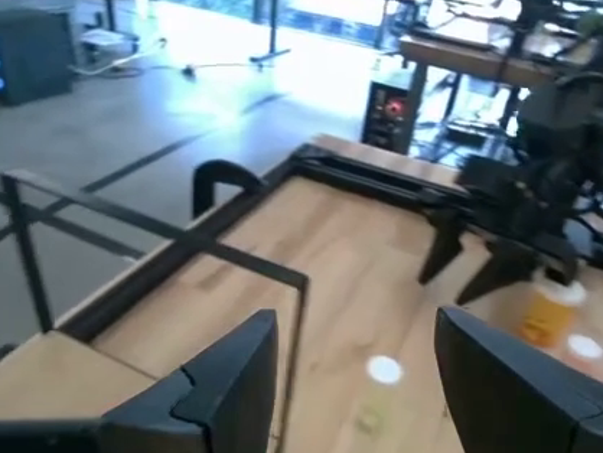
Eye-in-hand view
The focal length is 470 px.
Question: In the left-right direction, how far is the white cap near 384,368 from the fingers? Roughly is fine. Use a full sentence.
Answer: The horizontal offset in the image from the tool tip to the white cap near 384,368 is 4 centimeters to the right.

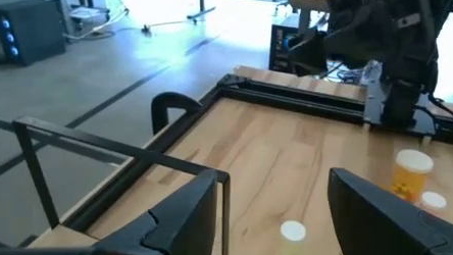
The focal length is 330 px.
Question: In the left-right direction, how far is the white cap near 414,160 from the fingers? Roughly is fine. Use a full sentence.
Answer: The horizontal offset in the image from the tool tip to the white cap near 414,160 is 22 centimeters to the right.

